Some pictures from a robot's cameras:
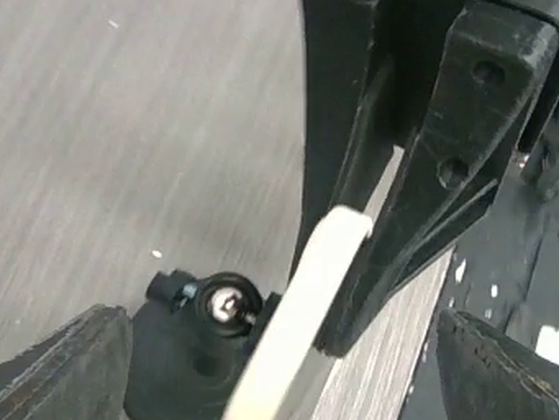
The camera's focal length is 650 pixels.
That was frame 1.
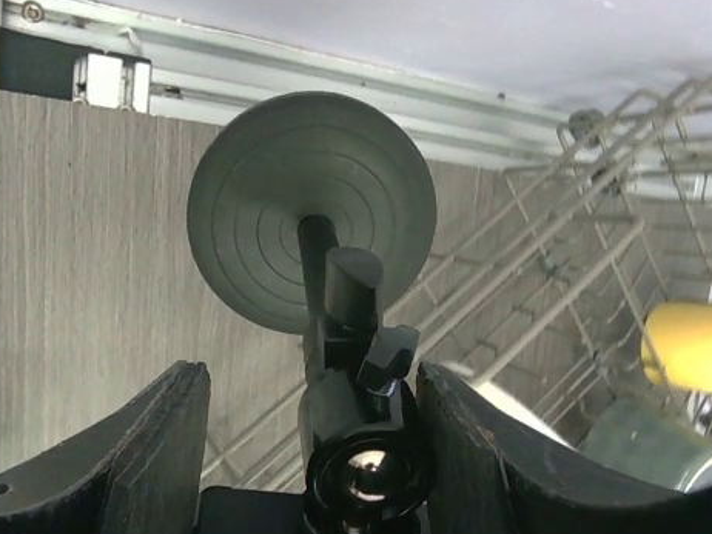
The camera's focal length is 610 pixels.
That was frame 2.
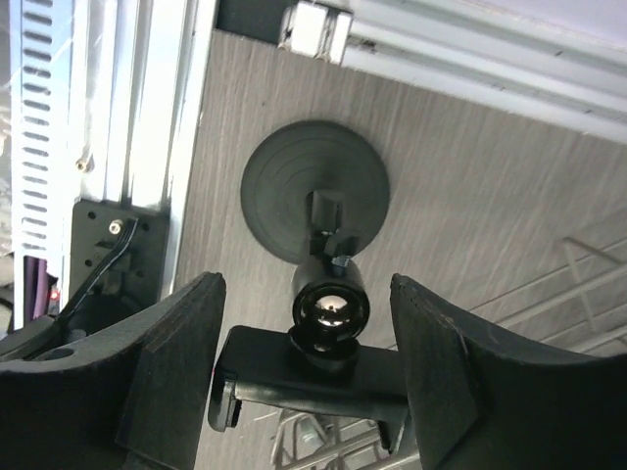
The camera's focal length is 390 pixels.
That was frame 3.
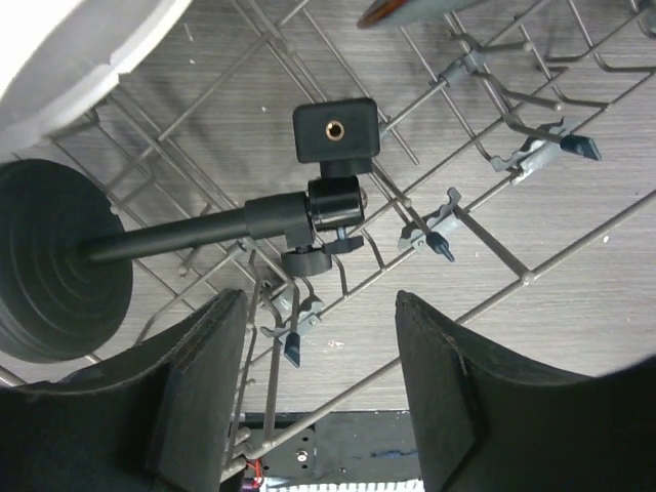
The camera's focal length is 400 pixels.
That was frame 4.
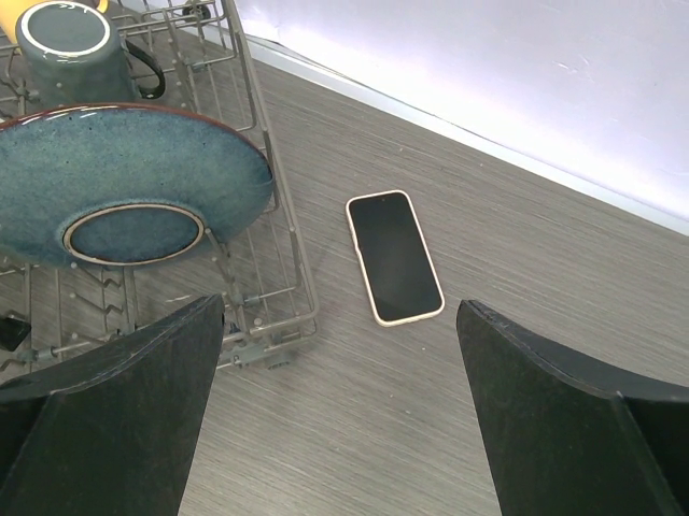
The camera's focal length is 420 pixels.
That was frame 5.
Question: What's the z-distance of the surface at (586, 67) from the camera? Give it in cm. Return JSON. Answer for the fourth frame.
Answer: {"answer_cm": 28.7}

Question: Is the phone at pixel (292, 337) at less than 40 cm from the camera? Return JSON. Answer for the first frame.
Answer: {"answer": true}

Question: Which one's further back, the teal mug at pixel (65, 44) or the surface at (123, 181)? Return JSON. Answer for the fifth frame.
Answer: {"answer": "teal mug at pixel (65, 44)"}

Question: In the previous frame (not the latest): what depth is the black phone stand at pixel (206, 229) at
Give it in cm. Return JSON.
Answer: {"answer_cm": 21.0}

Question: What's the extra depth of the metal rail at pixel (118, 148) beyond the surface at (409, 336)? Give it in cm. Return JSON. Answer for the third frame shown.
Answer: {"answer_cm": 15.0}

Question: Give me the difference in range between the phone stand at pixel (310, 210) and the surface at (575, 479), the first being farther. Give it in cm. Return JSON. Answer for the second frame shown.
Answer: {"answer_cm": 17.8}

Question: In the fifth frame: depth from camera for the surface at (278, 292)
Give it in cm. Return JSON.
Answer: {"answer_cm": 40.9}

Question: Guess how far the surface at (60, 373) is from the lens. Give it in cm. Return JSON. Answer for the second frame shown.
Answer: {"answer_cm": 38.9}

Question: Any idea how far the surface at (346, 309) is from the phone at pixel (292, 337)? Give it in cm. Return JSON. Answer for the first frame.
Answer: {"answer_cm": 4.0}

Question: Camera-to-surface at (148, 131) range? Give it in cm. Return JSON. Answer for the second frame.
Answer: {"answer_cm": 40.3}

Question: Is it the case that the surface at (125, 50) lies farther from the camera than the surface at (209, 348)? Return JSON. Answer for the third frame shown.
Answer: {"answer": true}

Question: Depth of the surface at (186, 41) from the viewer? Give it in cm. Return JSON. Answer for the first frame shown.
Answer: {"answer_cm": 47.8}

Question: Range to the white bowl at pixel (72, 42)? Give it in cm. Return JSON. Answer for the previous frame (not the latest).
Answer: {"answer_cm": 13.0}

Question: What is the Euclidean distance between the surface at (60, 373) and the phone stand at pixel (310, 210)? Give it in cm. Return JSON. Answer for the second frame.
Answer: {"answer_cm": 24.1}

